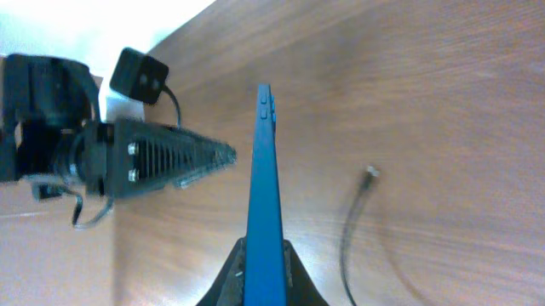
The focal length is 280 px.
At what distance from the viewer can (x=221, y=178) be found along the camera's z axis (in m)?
0.485

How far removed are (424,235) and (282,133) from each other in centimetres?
21.3

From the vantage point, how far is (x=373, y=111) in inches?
11.99

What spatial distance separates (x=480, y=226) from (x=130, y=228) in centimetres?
78.0

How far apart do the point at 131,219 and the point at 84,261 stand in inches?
7.91

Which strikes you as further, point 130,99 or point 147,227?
point 147,227

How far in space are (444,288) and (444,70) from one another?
0.665 feet

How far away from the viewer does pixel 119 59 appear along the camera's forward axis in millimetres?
251

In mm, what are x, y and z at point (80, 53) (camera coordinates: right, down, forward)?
(-511, -265, 737)

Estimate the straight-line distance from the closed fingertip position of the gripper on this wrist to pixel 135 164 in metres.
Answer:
0.167

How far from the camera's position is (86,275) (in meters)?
0.785

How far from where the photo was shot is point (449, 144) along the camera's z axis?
254 millimetres

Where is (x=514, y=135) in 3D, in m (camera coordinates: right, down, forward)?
(0.199, -0.013, 0.223)

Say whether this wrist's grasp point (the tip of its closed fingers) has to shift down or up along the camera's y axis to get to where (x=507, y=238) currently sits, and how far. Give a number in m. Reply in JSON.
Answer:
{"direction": "down", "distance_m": 0.036}

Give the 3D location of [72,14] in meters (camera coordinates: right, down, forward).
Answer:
(-0.406, -0.283, 0.563)

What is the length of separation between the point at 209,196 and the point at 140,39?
1.457 feet

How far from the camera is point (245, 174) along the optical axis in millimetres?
443

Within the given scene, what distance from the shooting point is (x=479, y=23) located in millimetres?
242

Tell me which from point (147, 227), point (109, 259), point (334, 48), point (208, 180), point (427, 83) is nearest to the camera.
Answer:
point (427, 83)

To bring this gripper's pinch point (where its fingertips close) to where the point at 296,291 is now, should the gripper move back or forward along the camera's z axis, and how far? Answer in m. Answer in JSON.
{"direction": "back", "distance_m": 0.035}

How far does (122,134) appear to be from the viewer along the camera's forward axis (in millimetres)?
216

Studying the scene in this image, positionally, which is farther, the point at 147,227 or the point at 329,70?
the point at 147,227

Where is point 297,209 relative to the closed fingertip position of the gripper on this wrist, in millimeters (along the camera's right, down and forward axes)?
(37, 42, 275)

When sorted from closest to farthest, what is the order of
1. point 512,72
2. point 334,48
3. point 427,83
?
point 512,72 → point 427,83 → point 334,48

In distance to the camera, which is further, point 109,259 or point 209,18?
point 109,259

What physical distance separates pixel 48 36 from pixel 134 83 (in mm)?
601

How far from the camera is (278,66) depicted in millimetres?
406
